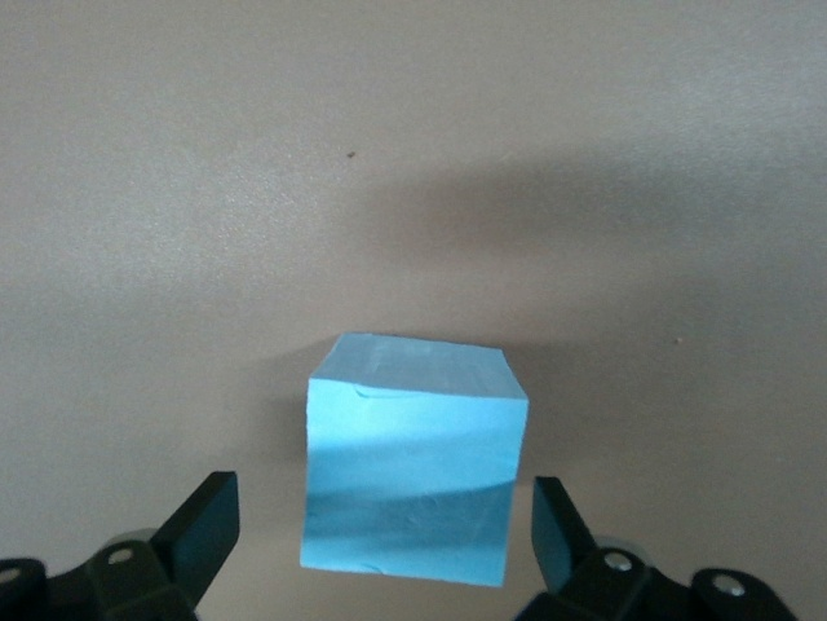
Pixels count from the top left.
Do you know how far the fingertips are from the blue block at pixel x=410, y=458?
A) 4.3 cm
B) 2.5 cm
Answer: A
